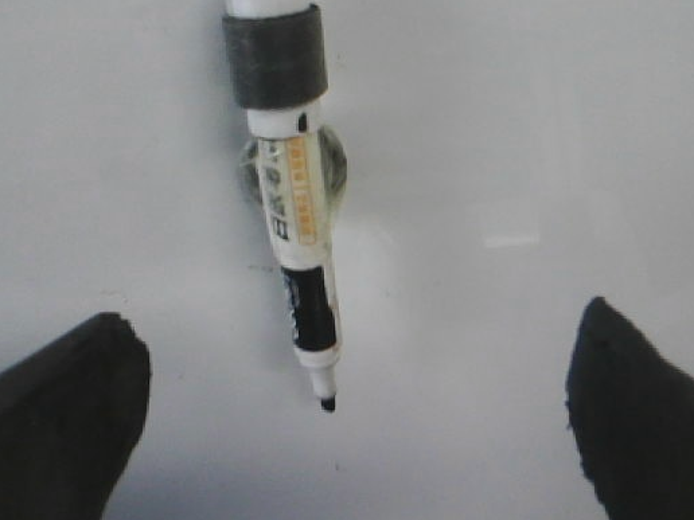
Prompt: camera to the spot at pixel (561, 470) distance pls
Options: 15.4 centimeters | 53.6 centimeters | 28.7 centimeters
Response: 28.7 centimeters

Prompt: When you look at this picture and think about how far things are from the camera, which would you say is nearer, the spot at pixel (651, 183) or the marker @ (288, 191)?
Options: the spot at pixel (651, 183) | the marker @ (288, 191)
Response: the marker @ (288, 191)

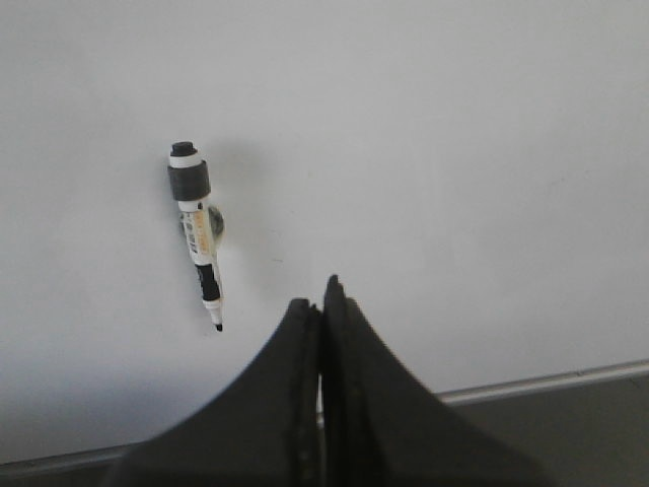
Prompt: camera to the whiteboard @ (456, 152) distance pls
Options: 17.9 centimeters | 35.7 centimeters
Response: 35.7 centimeters

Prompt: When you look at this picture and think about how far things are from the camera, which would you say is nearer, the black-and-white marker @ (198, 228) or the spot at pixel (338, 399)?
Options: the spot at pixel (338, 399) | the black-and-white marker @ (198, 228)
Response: the spot at pixel (338, 399)

